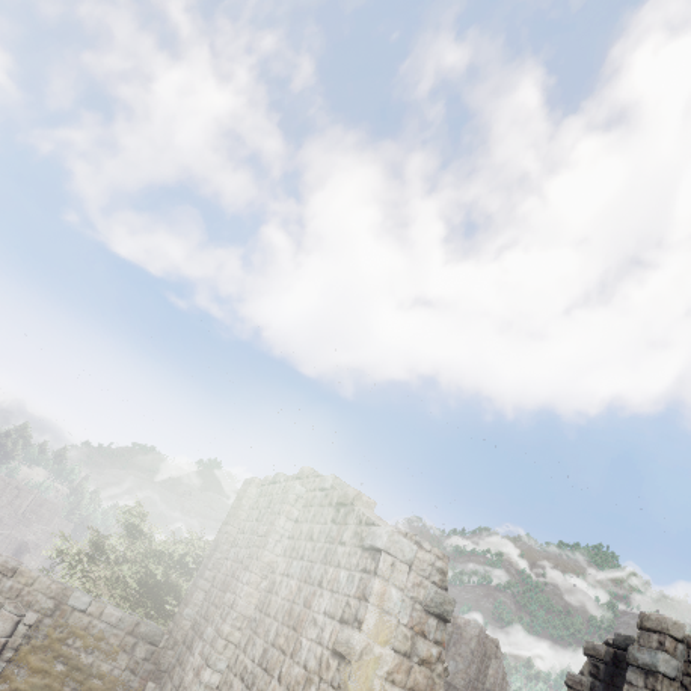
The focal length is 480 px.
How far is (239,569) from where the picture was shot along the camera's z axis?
1409 centimetres

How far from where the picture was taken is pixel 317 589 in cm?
959

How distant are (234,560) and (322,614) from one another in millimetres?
7161

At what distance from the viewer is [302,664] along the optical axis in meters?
8.33

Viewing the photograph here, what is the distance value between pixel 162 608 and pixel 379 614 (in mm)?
20582

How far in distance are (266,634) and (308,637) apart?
2010 mm

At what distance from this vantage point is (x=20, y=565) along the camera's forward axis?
13.6m

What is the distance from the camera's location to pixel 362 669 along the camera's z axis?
7214 millimetres

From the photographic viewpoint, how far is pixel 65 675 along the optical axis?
13.1 m

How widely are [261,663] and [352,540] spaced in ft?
11.0

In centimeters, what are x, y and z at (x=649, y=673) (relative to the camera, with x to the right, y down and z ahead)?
(737, 815, 1118)

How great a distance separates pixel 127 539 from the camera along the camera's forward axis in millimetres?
22161

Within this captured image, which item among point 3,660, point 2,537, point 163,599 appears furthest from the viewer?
point 2,537

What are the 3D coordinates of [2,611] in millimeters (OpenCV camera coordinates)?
(-9971, 7865, 12700)

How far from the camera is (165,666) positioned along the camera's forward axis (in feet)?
46.7

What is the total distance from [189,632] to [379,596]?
10125 millimetres

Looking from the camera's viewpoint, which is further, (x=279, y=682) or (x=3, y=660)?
(x=3, y=660)

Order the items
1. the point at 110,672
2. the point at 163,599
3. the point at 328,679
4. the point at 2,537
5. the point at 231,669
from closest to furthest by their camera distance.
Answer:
1. the point at 328,679
2. the point at 231,669
3. the point at 110,672
4. the point at 163,599
5. the point at 2,537

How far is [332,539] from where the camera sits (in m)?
10.4

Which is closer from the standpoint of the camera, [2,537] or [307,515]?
[307,515]

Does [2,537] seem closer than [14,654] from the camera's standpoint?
No

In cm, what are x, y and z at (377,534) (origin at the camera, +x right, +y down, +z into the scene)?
(60, 376, 891)

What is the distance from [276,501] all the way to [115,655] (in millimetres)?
7350
